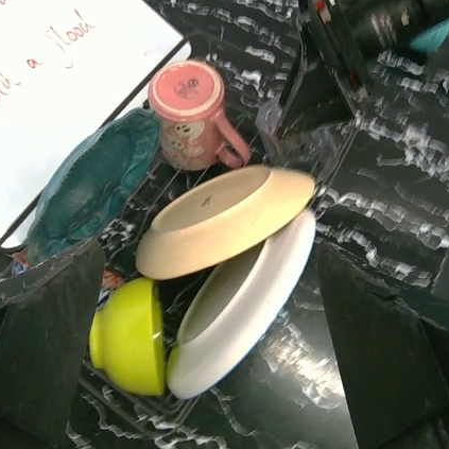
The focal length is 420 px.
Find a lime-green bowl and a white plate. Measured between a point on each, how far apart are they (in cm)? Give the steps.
Lime-green bowl: at (125, 334), depth ≈ 35.3 cm
White plate: at (243, 294), depth ≈ 31.3 cm
Difference across the image ≈ 10.7 cm
Depth difference = 35.3 - 31.3 = 4.0 cm
Total distance = √(difference across the image² + depth difference²) = √(10.7² + 4.0²) = 11.4 cm
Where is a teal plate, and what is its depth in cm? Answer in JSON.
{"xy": [85, 194], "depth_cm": 44.3}
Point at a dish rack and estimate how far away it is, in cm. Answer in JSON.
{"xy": [253, 80], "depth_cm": 64.5}
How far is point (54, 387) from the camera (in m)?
0.106
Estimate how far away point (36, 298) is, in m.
0.094
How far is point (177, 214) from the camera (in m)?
0.425
